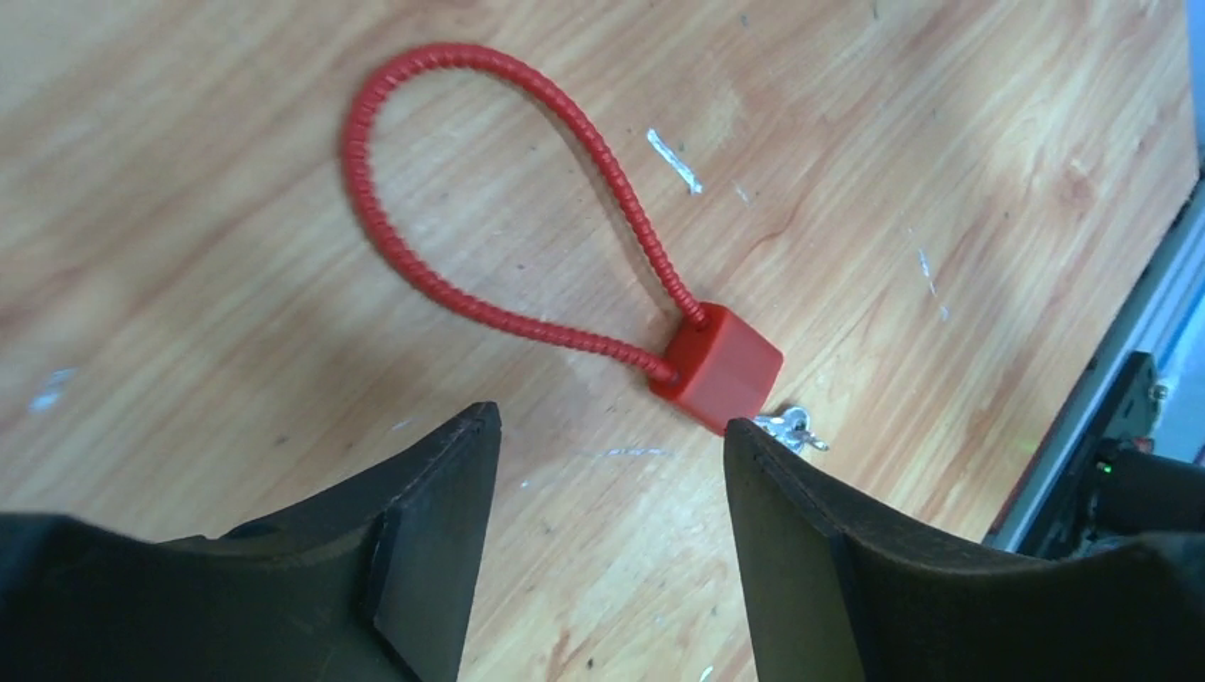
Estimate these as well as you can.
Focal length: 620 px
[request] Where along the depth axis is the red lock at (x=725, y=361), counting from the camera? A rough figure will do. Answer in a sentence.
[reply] The estimated depth of the red lock at (x=725, y=361) from the camera is 0.18 m.
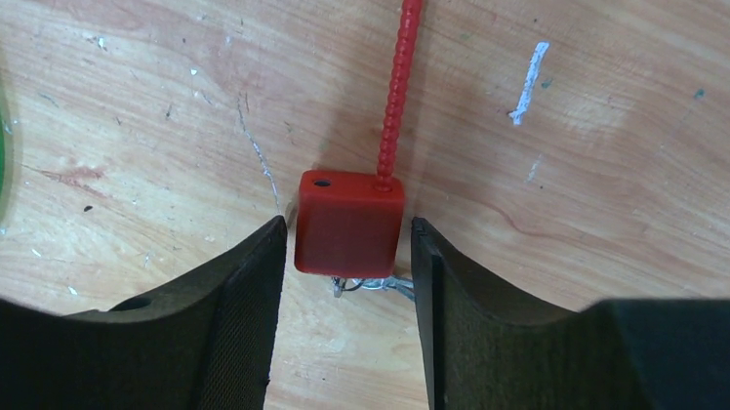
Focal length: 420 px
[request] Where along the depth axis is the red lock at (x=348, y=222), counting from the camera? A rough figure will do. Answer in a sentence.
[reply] The estimated depth of the red lock at (x=348, y=222) from the camera is 0.13 m.
